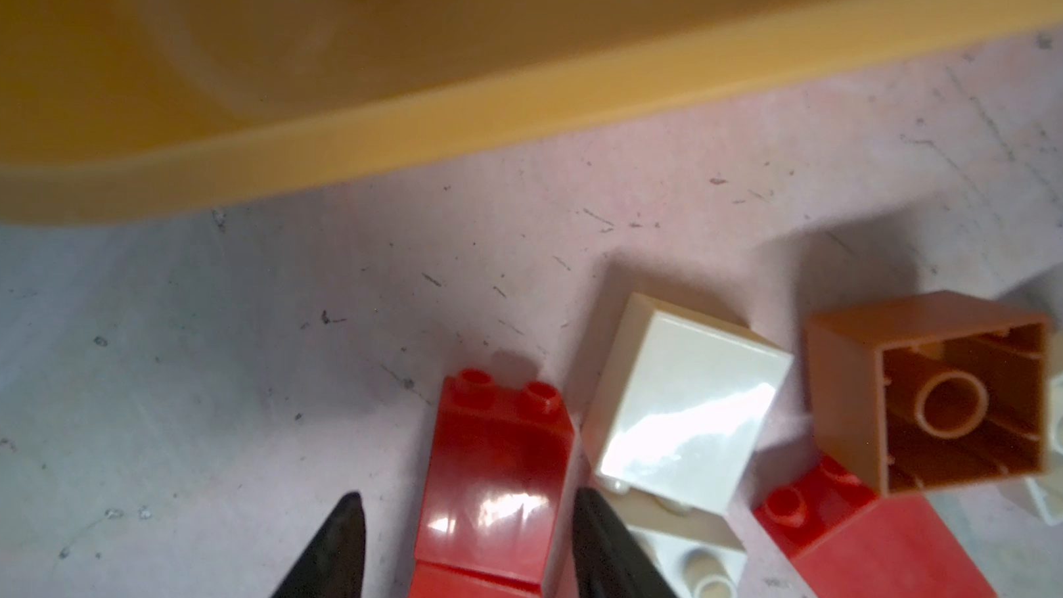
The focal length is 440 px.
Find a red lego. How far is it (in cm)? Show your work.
Location: (504, 436)
Edges: (425, 488), (557, 512)
Size in the image = √((557 − 425)² + (512 − 488)²) = 134 px
Real size ≈ 3.1 cm
Depth = focal length × real size / size in the image = 440 × 3.1 / 134 = 10.2 cm
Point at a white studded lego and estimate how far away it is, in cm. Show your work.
Location: (692, 373)
Edges: (650, 492), (714, 319)
Size in the image = √((714 − 650)² + (492 − 319)²) = 184 px
Real size ≈ 3.9 cm
Depth = focal length × real size / size in the image = 440 × 3.9 / 184 = 9.3 cm
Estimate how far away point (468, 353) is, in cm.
11.1
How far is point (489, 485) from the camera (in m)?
0.10
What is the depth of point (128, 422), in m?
0.12
